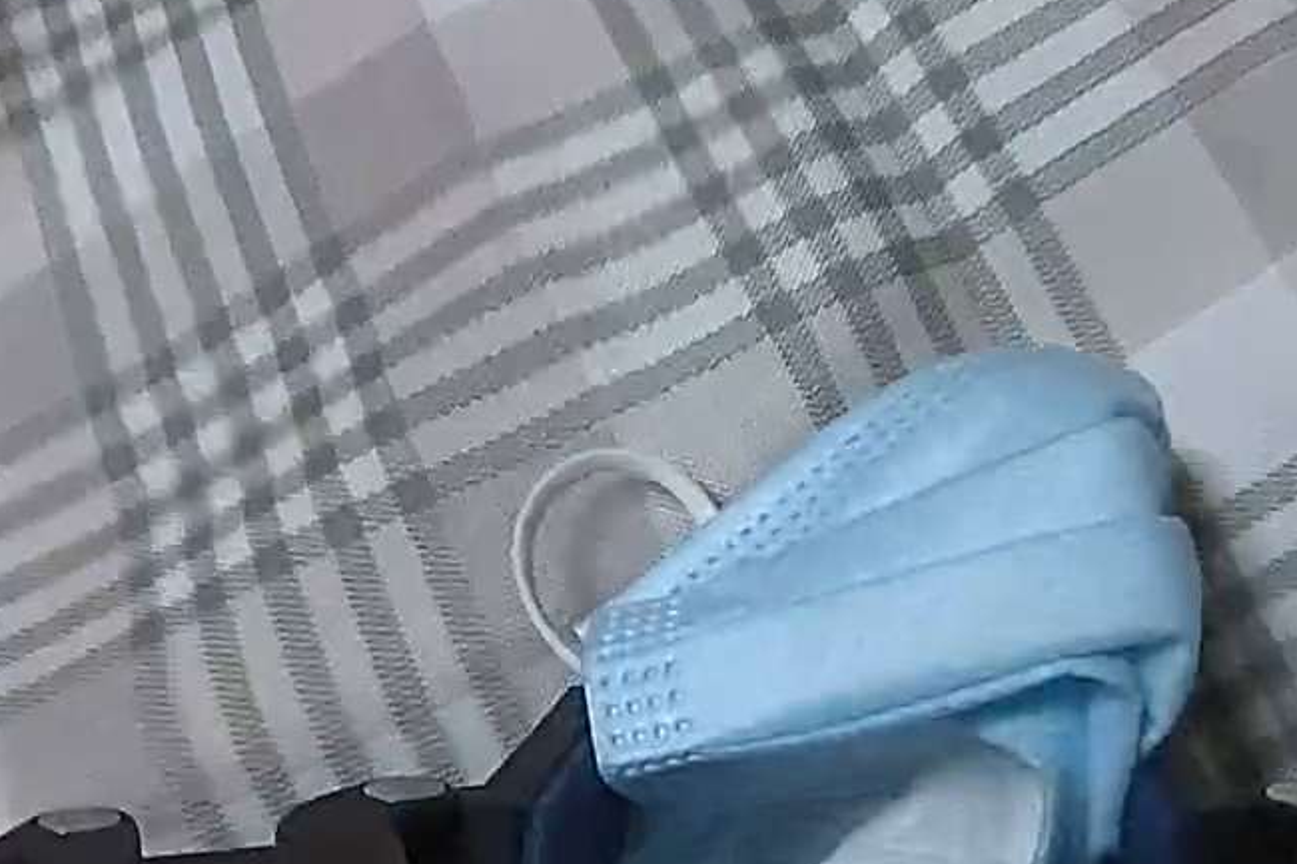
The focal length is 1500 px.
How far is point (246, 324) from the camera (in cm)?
19.3
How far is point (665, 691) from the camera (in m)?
0.131
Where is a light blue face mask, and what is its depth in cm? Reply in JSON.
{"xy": [878, 711], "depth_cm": 13.0}
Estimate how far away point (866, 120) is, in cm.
20.7
